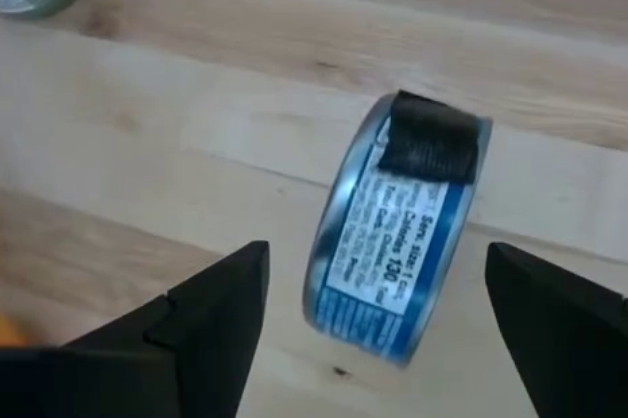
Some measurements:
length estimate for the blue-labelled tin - 0.072 meters
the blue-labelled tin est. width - 0.033 meters
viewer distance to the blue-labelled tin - 0.108 meters
